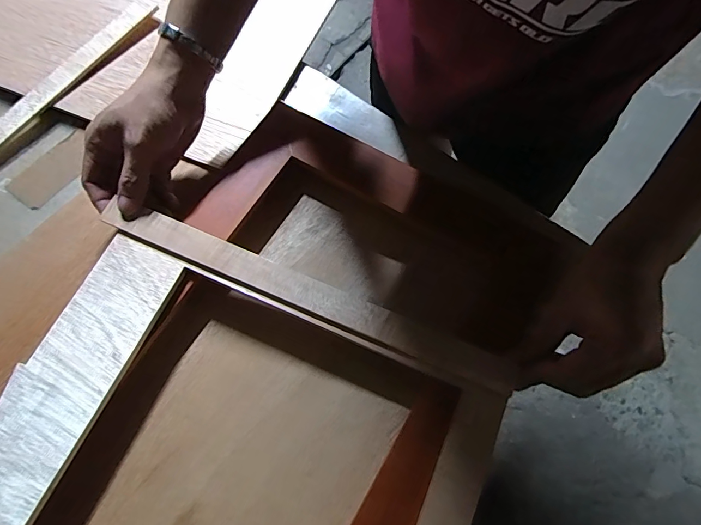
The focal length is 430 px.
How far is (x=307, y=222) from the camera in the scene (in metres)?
0.42

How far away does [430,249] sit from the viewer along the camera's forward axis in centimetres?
39.8

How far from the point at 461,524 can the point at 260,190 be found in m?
0.31

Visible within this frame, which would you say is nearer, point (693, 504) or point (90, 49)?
point (90, 49)

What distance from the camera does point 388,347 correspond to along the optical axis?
33.2 cm

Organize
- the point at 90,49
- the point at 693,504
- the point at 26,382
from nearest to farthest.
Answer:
the point at 26,382 → the point at 90,49 → the point at 693,504

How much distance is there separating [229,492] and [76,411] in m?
0.13

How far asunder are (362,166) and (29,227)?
332mm

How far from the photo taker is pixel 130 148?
346 mm

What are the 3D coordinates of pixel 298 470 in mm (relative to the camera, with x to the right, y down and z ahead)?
(-41, 166, 339)

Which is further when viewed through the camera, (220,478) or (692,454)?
(692,454)

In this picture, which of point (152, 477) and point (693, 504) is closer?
point (152, 477)

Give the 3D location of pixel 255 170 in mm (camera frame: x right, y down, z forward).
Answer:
(-90, -87, 402)

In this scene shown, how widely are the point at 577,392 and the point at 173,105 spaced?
1.251ft

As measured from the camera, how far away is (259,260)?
35.4cm

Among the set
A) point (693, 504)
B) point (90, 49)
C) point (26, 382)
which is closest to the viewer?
point (26, 382)

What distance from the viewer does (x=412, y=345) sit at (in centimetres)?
33.4

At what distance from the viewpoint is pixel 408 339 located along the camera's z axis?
334 mm

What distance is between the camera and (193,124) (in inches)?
15.30

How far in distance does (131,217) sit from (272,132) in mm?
152

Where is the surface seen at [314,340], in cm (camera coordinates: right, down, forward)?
(-3.4, 7.5, 40.8)

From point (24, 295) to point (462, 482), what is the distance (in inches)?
16.13

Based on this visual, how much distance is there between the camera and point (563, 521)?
1.03m
